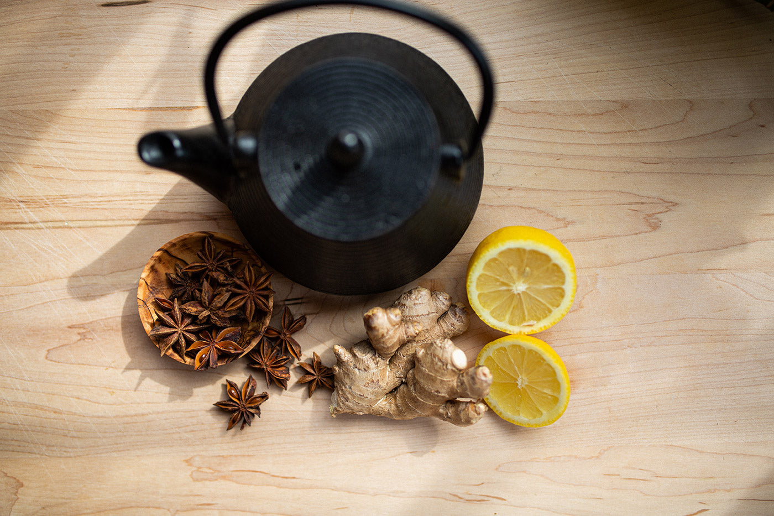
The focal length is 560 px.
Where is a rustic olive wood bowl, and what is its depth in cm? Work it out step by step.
Position in the image: (183, 258)
Opposite edges: (146, 264), (270, 317)
Size in the image = sqrt((270 - 146)^2 + (317 - 264)^2) = 135 px
True size ≈ 7.6 cm
Depth = focal length * true size / size in the image = 560 * 7.6 / 135 = 31.5 cm
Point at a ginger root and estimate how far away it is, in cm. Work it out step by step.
Position in the image: (411, 364)
Opposite edges: (334, 372), (484, 365)
Size in the image = sqrt((484 - 334)^2 + (372 - 365)^2) = 150 px
True size ≈ 8.4 cm
Depth = focal length * true size / size in the image = 560 * 8.4 / 150 = 31.4 cm
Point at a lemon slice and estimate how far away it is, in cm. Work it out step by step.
Position in the image: (521, 280)
Opposite edges: (466, 280), (575, 280)
Size in the image = 575 - 466 = 109 px
True size ≈ 5.9 cm
Depth = focal length * true size / size in the image = 560 * 5.9 / 109 = 30.3 cm
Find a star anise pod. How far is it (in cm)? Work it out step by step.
Position in the image: (174, 328)
Opposite edges: (162, 297), (183, 354)
Size in the image = sqrt((183 - 162)^2 + (354 - 297)^2) = 61 px
True size ≈ 3.3 cm
Depth = focal length * true size / size in the image = 560 * 3.3 / 61 = 30.3 cm
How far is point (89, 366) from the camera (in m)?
0.326
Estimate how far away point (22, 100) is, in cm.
32.9
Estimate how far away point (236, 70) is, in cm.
32.9
